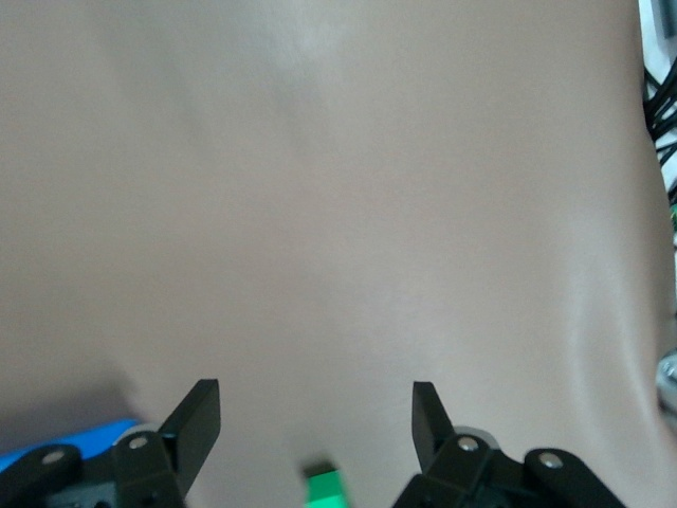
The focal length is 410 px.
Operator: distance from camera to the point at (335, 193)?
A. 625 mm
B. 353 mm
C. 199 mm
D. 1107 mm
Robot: B
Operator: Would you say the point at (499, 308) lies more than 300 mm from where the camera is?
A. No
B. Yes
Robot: B
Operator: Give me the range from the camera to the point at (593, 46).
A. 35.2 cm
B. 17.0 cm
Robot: A
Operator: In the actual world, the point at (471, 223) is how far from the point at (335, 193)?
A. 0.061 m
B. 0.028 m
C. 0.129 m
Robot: C
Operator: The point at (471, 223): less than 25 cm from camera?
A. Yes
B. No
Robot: B
